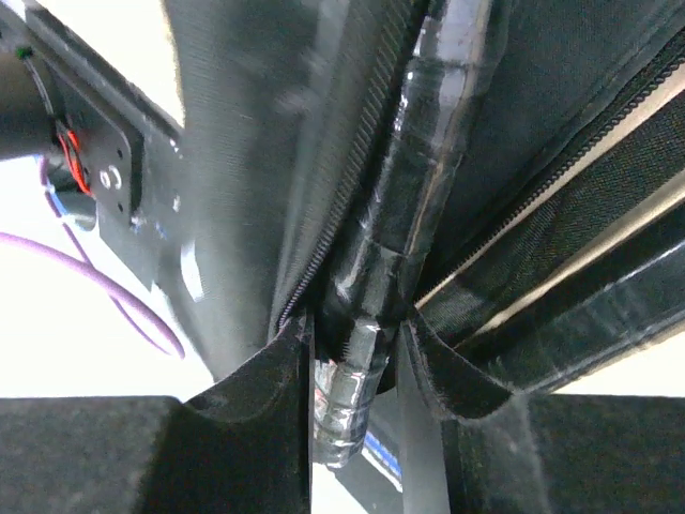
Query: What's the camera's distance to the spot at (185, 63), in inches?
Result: 6.7 in
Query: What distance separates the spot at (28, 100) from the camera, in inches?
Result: 11.3 in
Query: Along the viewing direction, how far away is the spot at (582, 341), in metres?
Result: 0.129 m
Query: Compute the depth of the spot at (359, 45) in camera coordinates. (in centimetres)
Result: 11.2 cm
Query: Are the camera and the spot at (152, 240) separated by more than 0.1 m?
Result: yes
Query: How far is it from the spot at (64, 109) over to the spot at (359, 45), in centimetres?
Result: 25.9 cm
